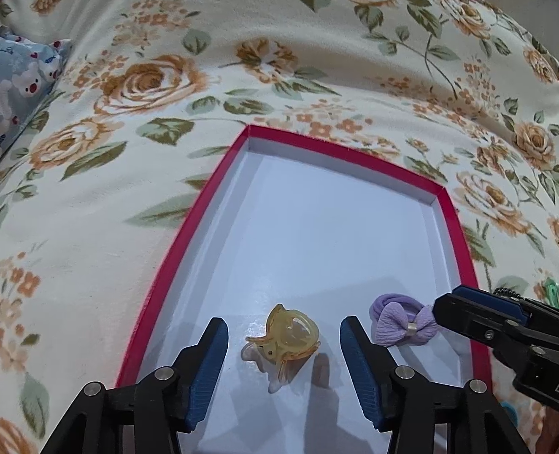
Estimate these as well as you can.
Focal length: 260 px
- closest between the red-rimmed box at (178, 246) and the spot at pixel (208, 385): The spot at pixel (208, 385).
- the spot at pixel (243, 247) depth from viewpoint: 0.176 m.
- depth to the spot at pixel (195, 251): 0.163 m.
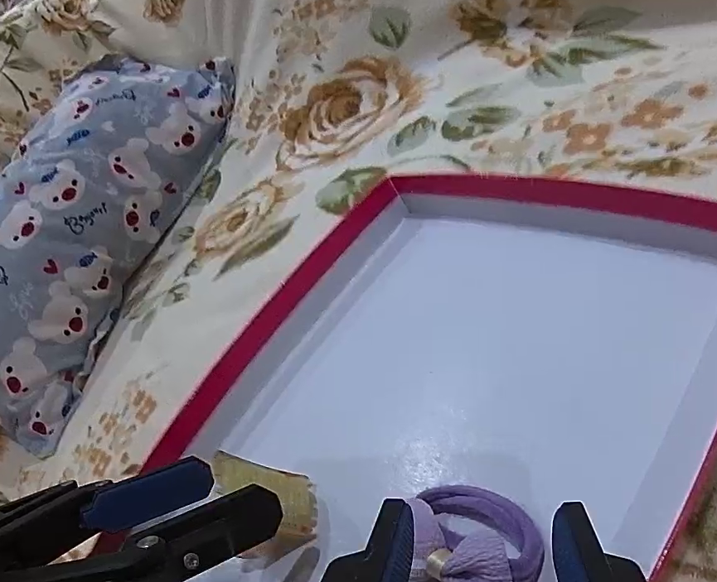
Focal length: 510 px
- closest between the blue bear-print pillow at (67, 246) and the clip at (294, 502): The clip.
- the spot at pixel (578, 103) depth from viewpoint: 0.312 m.
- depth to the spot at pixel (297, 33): 0.514 m.
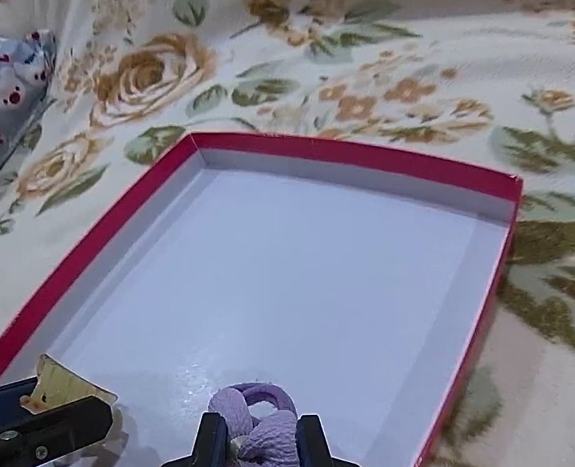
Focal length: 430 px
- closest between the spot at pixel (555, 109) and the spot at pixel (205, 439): The spot at pixel (205, 439).
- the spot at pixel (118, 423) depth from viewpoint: 0.170 m.
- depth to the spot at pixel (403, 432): 0.136 m.
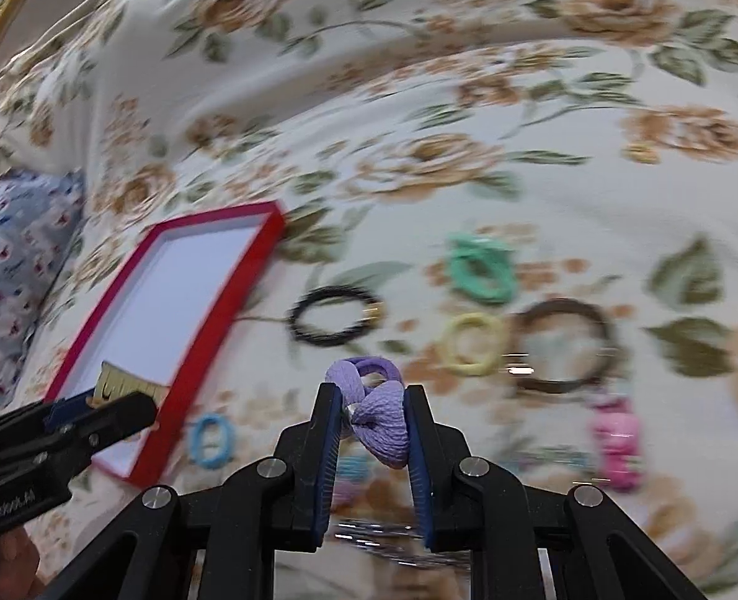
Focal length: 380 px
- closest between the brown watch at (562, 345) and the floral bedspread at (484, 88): The brown watch.
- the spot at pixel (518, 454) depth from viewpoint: 0.155 m.
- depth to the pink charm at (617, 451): 0.126 m.
